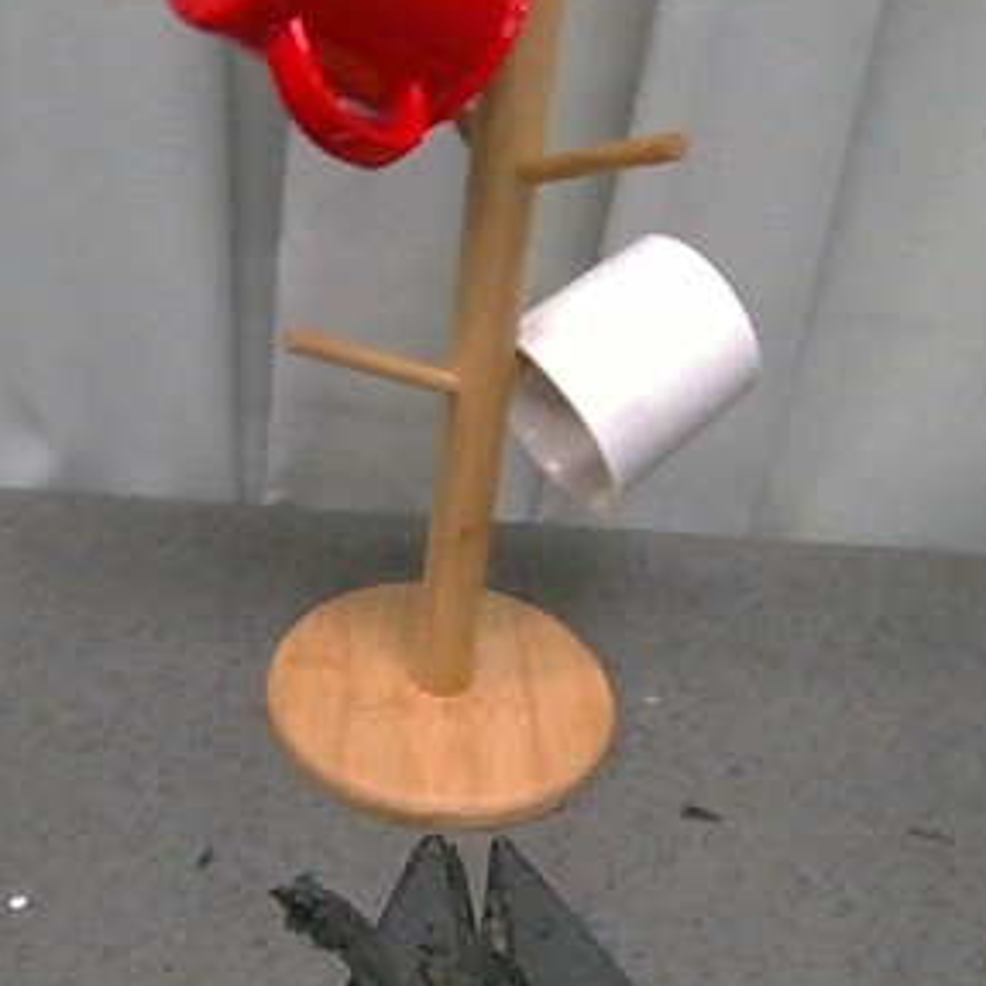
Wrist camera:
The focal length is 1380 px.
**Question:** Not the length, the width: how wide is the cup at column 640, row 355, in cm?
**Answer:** 6.4

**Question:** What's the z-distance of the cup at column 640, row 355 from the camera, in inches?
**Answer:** 17.0

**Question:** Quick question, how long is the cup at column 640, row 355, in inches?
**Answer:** 3.6

